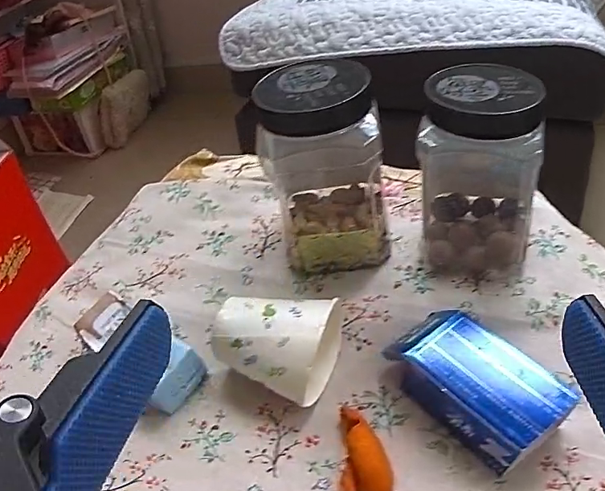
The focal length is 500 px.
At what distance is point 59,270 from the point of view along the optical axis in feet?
2.826

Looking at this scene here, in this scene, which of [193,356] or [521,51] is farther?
[521,51]

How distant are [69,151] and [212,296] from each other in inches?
40.31

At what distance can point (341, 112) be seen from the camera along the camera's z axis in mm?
336

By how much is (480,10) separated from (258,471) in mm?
575

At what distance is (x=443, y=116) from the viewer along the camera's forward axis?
0.323 meters

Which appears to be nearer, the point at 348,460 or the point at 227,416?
the point at 348,460

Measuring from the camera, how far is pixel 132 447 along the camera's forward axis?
0.338 m

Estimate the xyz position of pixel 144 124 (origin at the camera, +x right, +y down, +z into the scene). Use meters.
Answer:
(-0.457, -0.327, 1.333)

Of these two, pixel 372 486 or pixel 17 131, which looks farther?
pixel 17 131

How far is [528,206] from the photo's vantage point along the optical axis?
35.0 centimetres

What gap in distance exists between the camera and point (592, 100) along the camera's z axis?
1.758 ft

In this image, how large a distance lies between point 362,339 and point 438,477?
0.419ft

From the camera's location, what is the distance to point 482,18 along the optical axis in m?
0.546

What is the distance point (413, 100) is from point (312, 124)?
0.345 m

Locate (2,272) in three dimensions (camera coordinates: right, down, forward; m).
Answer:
(-0.488, 0.062, 0.699)

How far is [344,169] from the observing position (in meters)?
0.364
